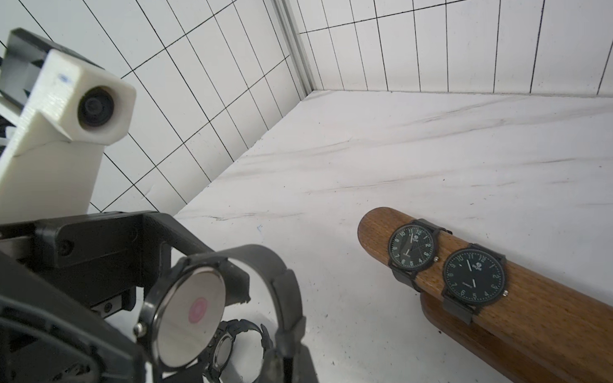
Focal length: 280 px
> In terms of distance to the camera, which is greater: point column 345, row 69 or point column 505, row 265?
Farther: point column 345, row 69
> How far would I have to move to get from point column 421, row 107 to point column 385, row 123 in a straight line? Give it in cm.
They're about 7.1 centimeters apart.
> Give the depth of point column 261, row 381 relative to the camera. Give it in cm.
Estimated at 7.4 centimeters.
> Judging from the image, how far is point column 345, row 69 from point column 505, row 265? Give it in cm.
About 60.5 centimeters.
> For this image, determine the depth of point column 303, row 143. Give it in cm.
Approximately 62.8 centimeters.
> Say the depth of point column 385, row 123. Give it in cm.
Somewhere near 56.4 centimeters.
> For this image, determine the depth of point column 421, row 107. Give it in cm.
It's about 55.8 centimeters away.
